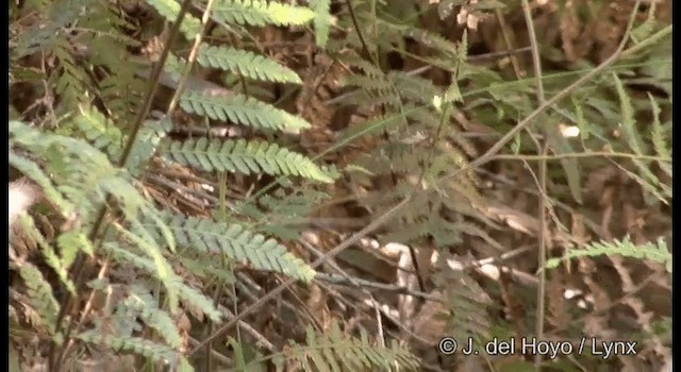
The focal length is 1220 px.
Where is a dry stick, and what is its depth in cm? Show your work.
Position in the image: (458, 172)
Edges: (194, 351), (670, 28)
Apparent span = sqrt((670 - 194)**2 + (351 - 28)**2) = 575 px
True span ~ 42.5 cm
Distance from the camera = focal length * true span / apparent span = 1220 * 42.5 / 575 = 90.2 cm
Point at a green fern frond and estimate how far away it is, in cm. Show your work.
Position in the image: (244, 158)
Edges: (167, 150), (331, 180)
Apparent span = sqrt((331 - 167)**2 + (180 - 150)**2) = 167 px
True span ~ 10.9 cm
Distance from the camera = focal length * true span / apparent span = 1220 * 10.9 / 167 = 79.6 cm
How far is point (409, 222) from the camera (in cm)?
103.5
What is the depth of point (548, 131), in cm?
107.2
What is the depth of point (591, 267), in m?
1.121
